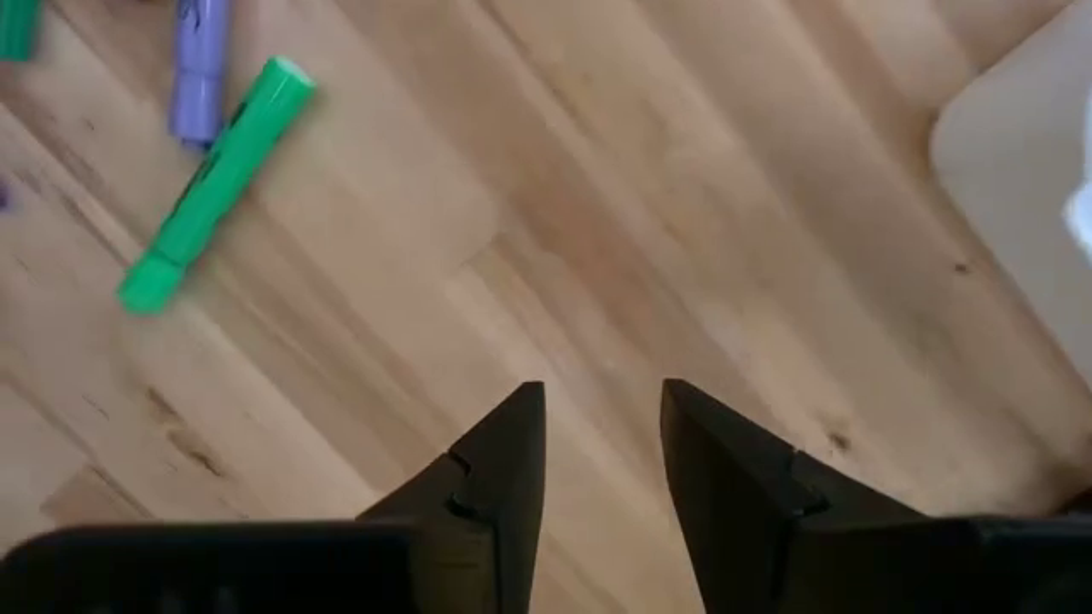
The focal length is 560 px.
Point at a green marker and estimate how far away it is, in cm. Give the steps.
Location: (282, 91)
Endpoints: (129, 309), (298, 66)
Size in pixels = √((298 - 129)² + (309 - 66)²) = 296 px
Actual size ≈ 12.2 cm
Depth = focal length × actual size / size in pixels = 560 × 12.2 / 296 = 23.1 cm
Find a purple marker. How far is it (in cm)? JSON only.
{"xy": [195, 75], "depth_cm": 20.9}
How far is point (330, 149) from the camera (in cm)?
22.8
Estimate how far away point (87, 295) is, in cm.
24.2
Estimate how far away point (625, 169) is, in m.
0.227
